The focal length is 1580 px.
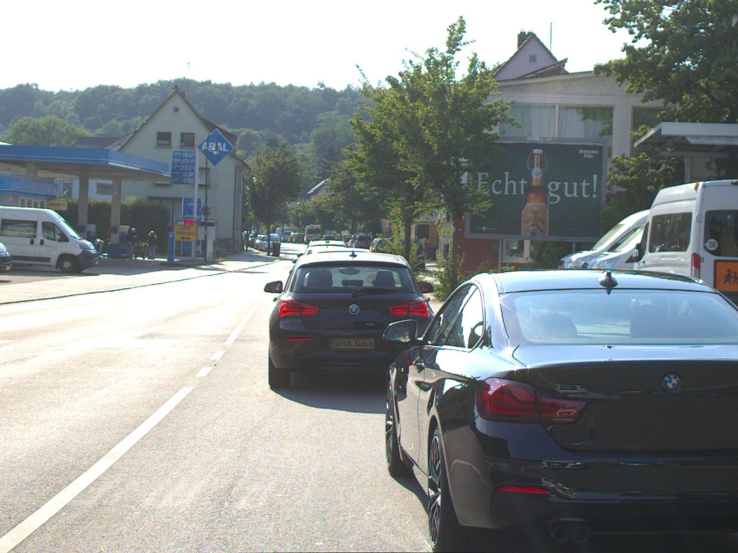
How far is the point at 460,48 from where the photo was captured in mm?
42222

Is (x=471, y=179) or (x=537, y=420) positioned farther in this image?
(x=471, y=179)

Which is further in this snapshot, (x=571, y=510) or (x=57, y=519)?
(x=57, y=519)

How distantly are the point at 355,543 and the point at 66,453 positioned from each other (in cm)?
368

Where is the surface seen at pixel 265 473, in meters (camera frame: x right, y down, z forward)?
(-0.68, 1.29, 10.38)

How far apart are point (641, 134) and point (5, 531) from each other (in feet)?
140

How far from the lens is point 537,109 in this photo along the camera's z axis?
1957 inches

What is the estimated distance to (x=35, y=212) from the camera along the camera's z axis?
61229 millimetres

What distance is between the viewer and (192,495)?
31.4 ft

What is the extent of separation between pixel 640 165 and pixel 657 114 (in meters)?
1.66

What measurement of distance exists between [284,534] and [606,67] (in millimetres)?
36257

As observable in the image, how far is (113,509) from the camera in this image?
900 centimetres

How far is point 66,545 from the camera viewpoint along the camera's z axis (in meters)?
7.92

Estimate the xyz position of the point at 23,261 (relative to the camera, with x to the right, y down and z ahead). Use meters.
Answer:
(-11.43, -0.50, 52.19)

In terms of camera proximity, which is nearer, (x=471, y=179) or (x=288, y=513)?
(x=288, y=513)

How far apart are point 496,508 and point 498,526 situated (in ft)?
0.50

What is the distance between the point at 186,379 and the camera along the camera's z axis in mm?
17634

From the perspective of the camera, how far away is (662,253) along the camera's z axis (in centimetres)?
3187

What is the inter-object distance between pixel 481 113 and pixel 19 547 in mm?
33916

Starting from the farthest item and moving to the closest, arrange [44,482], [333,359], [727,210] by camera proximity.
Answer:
[727,210], [333,359], [44,482]

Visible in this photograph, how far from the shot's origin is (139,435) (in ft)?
40.6

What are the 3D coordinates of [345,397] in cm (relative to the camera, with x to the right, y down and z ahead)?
(-23, 119, 1562)

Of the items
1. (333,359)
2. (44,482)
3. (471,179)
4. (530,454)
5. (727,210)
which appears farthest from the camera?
(471,179)
